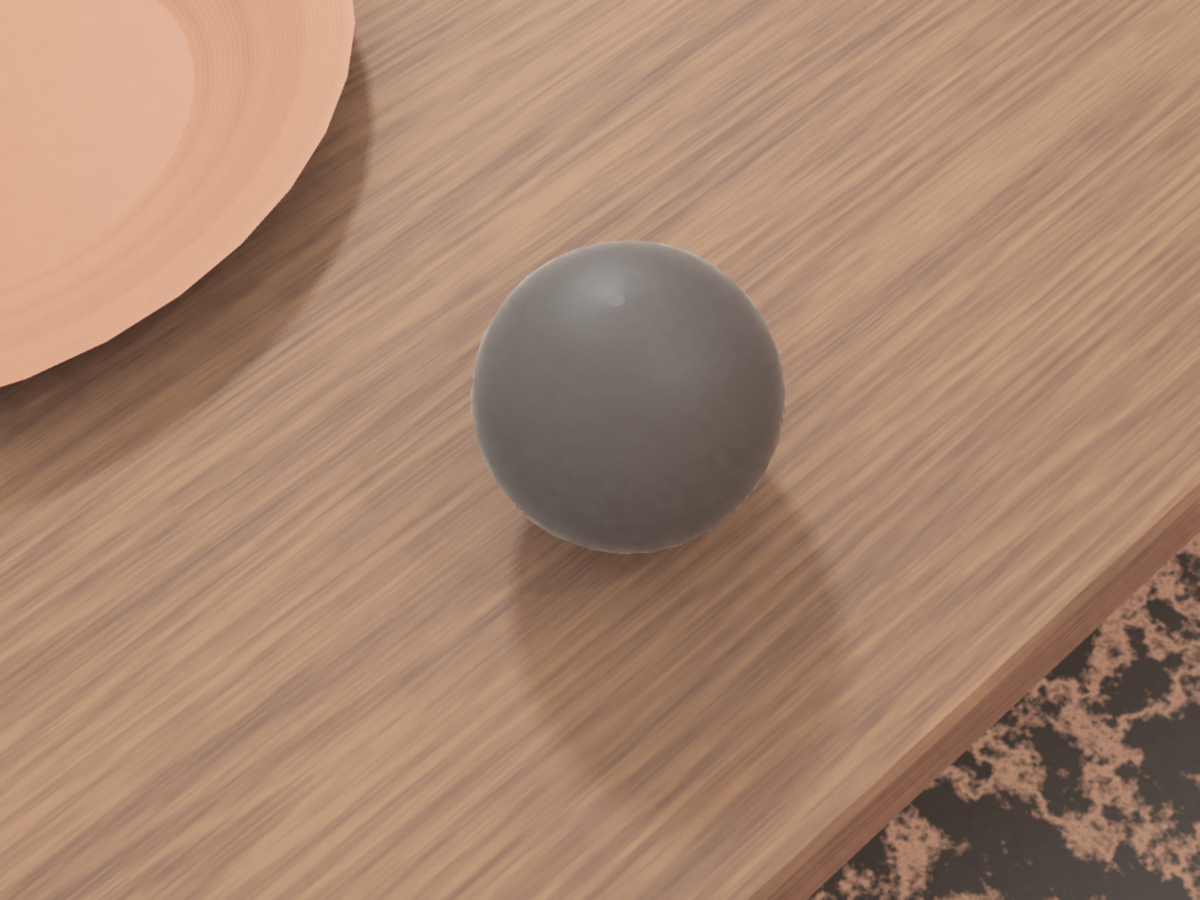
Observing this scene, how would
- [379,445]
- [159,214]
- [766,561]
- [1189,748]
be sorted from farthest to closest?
[1189,748], [159,214], [379,445], [766,561]

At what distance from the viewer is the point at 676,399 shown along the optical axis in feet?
1.016

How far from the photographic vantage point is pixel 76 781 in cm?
34.0

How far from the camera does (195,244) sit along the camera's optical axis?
1.303 feet

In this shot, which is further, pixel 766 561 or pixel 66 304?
pixel 66 304

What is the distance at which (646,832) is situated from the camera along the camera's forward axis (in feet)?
1.062

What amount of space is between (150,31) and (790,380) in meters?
0.219

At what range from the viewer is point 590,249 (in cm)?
33.0

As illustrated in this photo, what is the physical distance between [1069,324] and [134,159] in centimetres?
24.9

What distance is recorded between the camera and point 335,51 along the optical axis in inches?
16.77

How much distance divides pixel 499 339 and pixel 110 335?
0.109m

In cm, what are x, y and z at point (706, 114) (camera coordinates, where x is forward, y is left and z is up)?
(43.1, -2.9, 9.0)

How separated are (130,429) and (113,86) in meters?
0.117

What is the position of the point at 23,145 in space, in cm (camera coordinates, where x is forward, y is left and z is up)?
(44.1, 15.9, 8.4)

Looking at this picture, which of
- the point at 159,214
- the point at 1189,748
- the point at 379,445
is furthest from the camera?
the point at 1189,748

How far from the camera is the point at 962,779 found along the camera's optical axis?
3.127 feet

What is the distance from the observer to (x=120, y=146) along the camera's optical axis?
43.8 centimetres

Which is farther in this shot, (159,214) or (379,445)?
(159,214)

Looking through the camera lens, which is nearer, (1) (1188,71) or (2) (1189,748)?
(1) (1188,71)

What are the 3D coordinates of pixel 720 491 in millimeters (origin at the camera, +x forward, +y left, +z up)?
(322, -24, -8)

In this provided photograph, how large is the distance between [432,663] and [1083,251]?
0.189m

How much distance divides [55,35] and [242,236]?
0.122 m

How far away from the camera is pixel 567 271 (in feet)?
1.061
